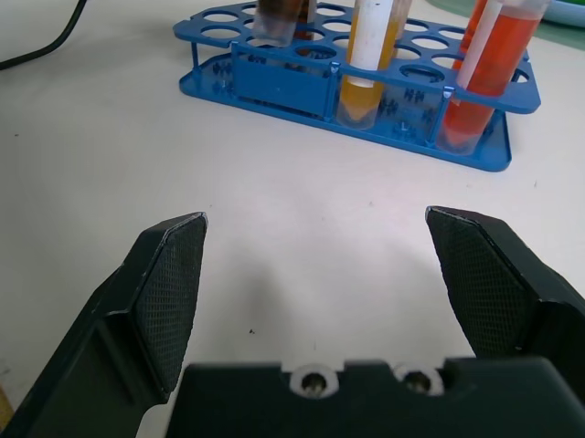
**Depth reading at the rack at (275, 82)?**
0.244 m.

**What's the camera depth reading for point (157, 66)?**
0.293 m.

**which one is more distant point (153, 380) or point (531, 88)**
Point (531, 88).

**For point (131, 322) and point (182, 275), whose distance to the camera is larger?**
Point (182, 275).

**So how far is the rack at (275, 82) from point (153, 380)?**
0.216 m.

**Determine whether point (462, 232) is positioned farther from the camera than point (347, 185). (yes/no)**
No.

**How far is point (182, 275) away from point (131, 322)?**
0.024 m.

